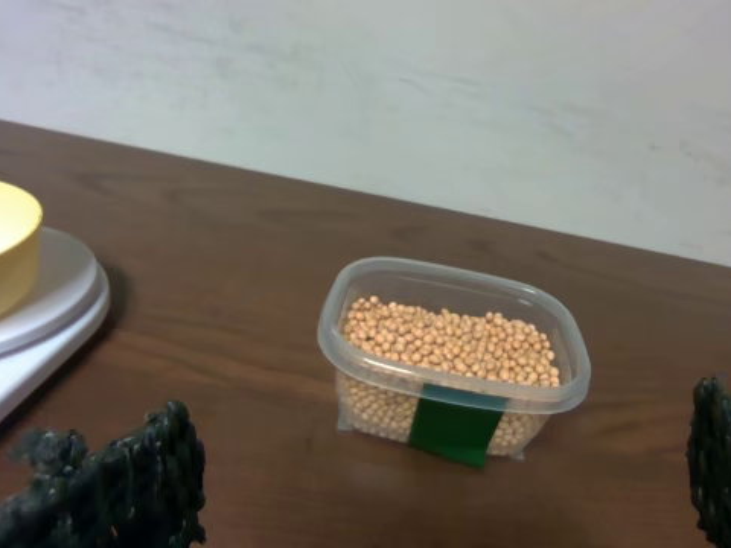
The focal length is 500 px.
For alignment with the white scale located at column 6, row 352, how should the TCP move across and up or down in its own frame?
Left 0.234 m / down 0.080 m
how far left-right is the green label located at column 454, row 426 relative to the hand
Right 0.012 m
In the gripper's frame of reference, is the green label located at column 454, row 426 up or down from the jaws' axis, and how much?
Down 0.121 m
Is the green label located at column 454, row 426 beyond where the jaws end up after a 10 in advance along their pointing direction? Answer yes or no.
No
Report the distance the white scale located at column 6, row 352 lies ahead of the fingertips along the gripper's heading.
0.152 m
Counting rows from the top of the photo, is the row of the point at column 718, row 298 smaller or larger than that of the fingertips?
Smaller
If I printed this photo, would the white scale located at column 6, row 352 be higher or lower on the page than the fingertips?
Higher
